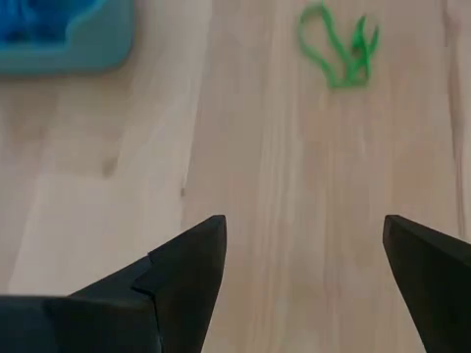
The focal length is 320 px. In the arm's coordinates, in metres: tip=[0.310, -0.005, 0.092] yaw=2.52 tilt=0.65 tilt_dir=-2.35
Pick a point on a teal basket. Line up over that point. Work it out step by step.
Teal basket: pixel (26, 37)
Spot straight below the gripper: (276, 254)
Offset right in the image: about -0.157 m
Offset up in the image: about 0.126 m
Image right, in the arm's axes = (cos(yaw), sin(yaw)) = (cos(2.52), sin(2.52)) = (-0.813, 0.582)
Image up, in the arm's axes = (-sin(yaw), cos(yaw)) = (-0.582, -0.813)
Move = offset right * image right + offset up * image up = -0.157 * (-0.813, 0.582) + 0.126 * (-0.582, -0.813) = (0.054, -0.194) m
Target = tip + move = (0.310, -0.005) + (0.054, -0.194) = (0.364, -0.199) m
Length of the move = sqrt(0.054^2 + (-0.194)^2) = 0.201 m
Lined up before the move (within 0.02 m)? 0.201 >= 0.02, so no
